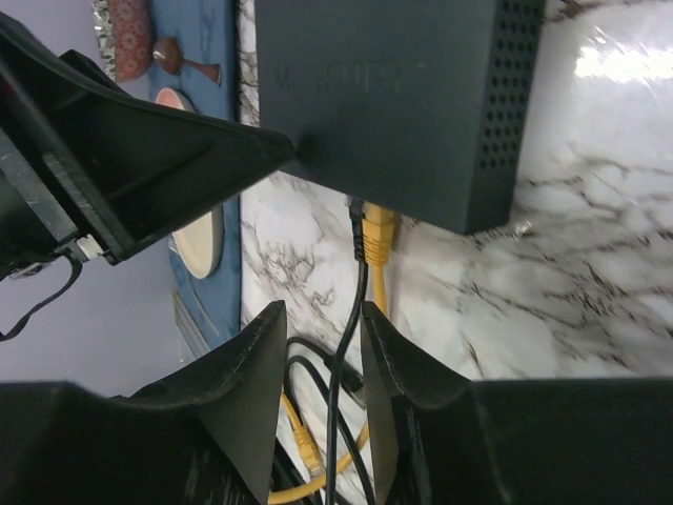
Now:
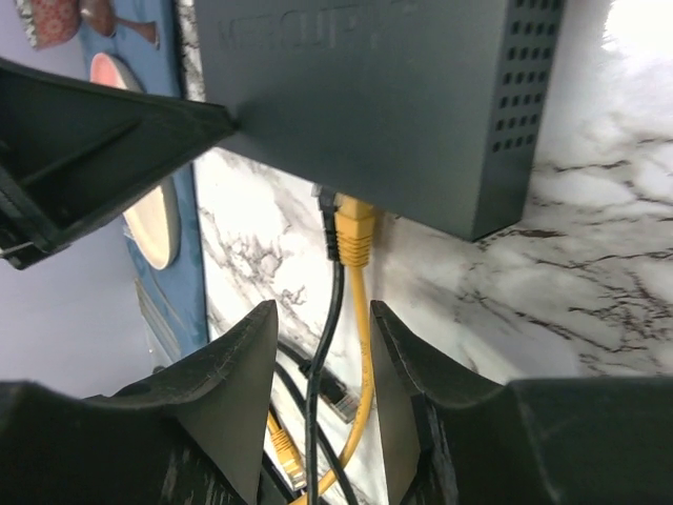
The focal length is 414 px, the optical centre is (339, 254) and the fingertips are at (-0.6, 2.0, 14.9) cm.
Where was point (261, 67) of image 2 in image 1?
[310, 104]
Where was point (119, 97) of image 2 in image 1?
[198, 122]
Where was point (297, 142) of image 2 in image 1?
[335, 162]
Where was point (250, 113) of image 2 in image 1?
[302, 139]
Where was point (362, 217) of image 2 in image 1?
[384, 223]
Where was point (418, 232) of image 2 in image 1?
[429, 237]
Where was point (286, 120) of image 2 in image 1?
[328, 145]
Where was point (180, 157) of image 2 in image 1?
[247, 178]
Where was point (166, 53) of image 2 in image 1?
[226, 89]
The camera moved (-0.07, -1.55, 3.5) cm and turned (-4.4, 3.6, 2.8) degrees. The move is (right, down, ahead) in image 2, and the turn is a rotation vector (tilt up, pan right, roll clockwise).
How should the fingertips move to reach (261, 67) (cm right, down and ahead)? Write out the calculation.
Same point in image 1: (310, 104)
Lens distortion: small, but the shift is too small to rely on once the turn is undone
Depth ≈ 15.4 cm
Right of the camera = (x - centre x) * depth / focal length = (261 - 339) * 15.4 / 414 = -2.9 cm
Down from the camera = (y - centre y) * depth / focal length = (67 - 254) * 15.4 / 414 = -7.0 cm
From the fingertips = (right, down, depth) - fingertips = (-2.9, -7.0, 15.4) - (-0.6, 2.0, 14.9) = (-2.3, -9.0, 0.5) cm
Is that point where the fingertips would close? no
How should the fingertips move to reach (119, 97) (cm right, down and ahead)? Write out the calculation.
Same point in image 1: (198, 122)
Lens distortion: small
With the camera's turn undone = (198, 122) rotated by (4.4, -3.6, -2.8) degrees = (156, 90)
Parallax in x = 156 - 119 = 37 px
Pixels from centre = 156 - 339 = -183 px
Depth = (focal length * move right - pixels from centre * move ahead) / parallax = (414 * (-0.07) - (-183) * 3.5) / 37 = (-28.98 - (-640.5)) / 37 = 611.52 / 37 = 16.5 cm
Right of the camera ≈ -8.9 cm
Down from the camera ≈ -6.4 cm
From the fingertips = (right, down, depth) - fingertips = (-8.9, -6.4, 16.5) - (-0.6, 2.0, 14.9) = (-8.3, -8.4, 1.6) cm
Is that point where the fingertips would close? no
